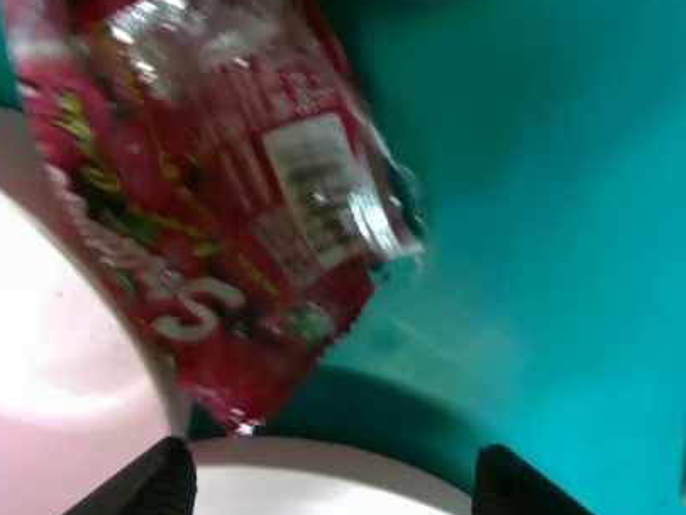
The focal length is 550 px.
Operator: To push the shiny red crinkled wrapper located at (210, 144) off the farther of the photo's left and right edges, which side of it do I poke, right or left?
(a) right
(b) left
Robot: (b)
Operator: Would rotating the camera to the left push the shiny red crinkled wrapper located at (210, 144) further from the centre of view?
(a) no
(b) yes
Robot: (a)
